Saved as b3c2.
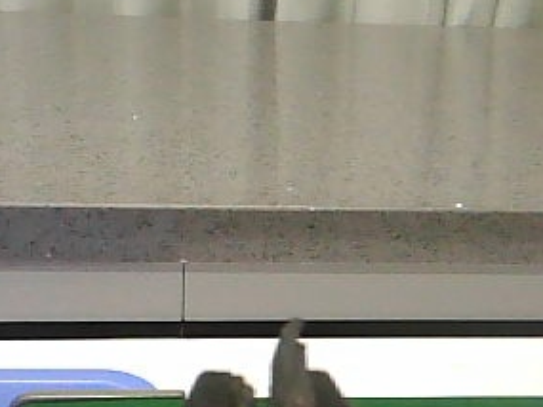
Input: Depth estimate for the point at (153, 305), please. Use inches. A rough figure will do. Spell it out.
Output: Twenty-four inches
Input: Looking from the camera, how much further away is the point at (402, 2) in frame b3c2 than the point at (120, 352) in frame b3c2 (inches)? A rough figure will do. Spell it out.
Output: Twenty-one inches
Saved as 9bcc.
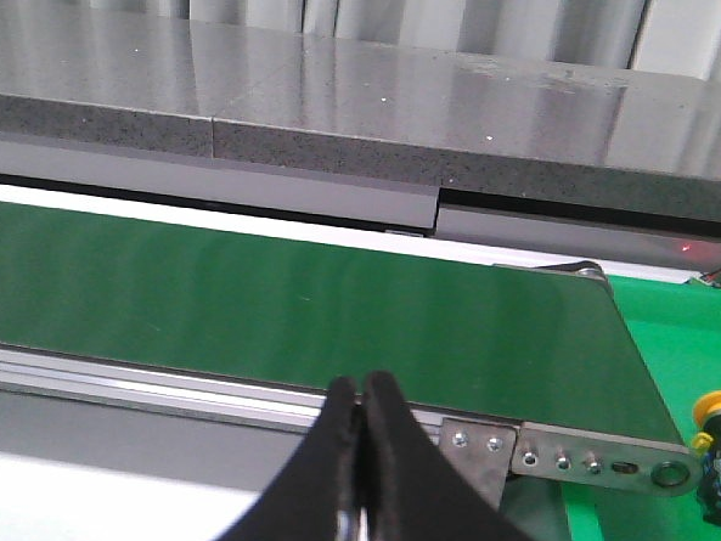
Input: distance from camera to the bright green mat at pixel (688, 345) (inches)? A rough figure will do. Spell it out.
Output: Eighteen inches
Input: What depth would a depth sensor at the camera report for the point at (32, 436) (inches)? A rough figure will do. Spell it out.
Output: Thirteen inches
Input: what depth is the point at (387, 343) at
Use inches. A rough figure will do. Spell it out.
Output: Thirteen inches
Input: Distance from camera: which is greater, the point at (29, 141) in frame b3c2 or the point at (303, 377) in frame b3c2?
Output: The point at (29, 141) in frame b3c2
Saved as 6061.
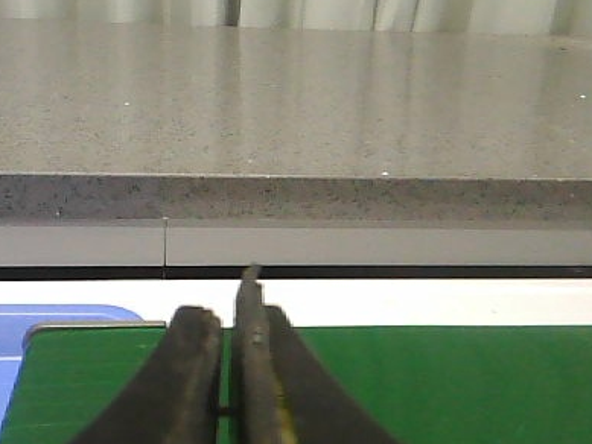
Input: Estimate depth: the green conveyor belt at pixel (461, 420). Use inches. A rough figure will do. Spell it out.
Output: Fifteen inches
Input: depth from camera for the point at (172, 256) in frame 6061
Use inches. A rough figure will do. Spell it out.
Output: Twenty-four inches
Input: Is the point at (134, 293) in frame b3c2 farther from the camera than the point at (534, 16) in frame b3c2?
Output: No
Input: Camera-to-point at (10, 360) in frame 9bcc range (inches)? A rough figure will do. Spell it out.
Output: Eleven inches
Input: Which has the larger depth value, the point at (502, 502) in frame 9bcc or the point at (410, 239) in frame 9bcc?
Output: The point at (410, 239) in frame 9bcc
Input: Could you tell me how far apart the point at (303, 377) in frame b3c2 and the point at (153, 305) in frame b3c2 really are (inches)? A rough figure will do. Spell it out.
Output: Twenty inches
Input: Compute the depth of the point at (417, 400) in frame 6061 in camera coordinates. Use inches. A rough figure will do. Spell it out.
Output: Sixteen inches
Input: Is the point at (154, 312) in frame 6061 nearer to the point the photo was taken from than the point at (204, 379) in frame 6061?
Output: No
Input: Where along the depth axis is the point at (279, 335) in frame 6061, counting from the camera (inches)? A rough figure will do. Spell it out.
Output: Four inches
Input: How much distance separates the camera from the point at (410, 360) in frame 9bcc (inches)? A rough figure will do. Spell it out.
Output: Twelve inches
